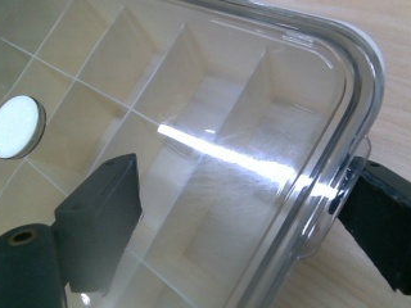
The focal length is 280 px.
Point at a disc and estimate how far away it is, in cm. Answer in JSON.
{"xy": [15, 127], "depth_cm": 14.3}
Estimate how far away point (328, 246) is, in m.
0.155
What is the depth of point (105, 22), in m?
0.241
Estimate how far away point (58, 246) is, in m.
0.067
